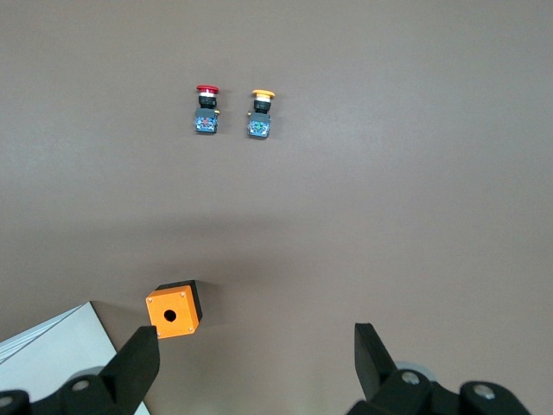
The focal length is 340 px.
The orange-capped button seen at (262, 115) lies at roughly 22 inches from the camera.
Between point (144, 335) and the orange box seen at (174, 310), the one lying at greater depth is the orange box seen at (174, 310).
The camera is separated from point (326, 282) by 25 inches.
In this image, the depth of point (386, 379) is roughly 4 inches.
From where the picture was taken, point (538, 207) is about 24 inches away.
